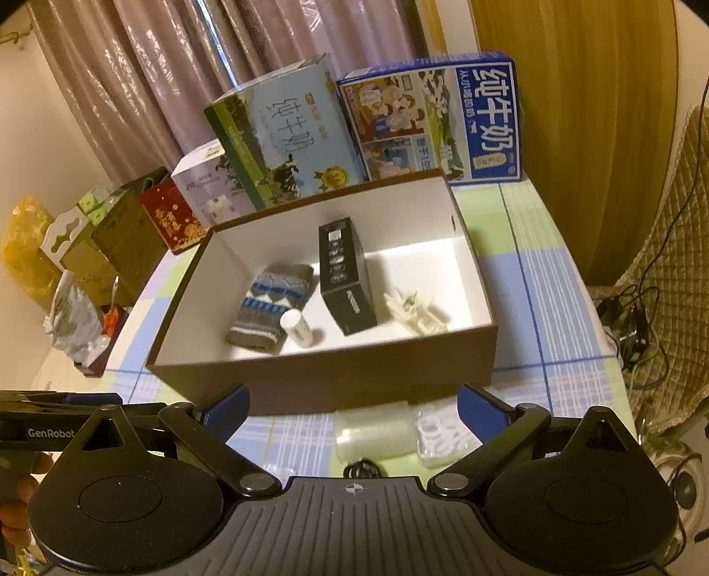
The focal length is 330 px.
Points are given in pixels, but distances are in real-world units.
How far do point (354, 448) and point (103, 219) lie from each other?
1.28 meters

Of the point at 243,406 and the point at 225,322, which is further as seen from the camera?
the point at 225,322

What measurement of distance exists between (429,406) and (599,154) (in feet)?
2.17

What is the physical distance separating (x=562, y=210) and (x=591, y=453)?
0.77 meters

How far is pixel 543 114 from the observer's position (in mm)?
482

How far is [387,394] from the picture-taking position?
296mm

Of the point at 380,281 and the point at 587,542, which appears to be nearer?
the point at 587,542

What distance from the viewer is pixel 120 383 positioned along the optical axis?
464mm

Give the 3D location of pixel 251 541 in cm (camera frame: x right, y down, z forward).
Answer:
(-1.6, 3.7, 4.1)

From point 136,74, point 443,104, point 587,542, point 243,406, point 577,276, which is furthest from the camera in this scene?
point 136,74

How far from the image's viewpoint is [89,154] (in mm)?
1333

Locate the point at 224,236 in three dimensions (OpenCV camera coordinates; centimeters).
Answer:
(-19.4, -10.4, 46.5)

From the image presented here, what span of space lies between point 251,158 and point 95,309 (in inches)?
39.68

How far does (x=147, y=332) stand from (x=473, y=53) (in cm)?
74.6

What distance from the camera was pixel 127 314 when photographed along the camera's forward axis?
1084mm

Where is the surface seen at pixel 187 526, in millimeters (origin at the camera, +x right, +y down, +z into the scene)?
(-27, 36, 41)

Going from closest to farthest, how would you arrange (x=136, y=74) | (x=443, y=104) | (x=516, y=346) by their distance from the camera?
(x=516, y=346), (x=443, y=104), (x=136, y=74)

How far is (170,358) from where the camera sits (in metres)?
0.33

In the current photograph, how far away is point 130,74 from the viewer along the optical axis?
3.258ft

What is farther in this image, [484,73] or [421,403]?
[484,73]

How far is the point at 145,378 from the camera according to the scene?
456mm

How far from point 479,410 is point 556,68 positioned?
0.65 m

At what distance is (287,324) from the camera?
37.6cm
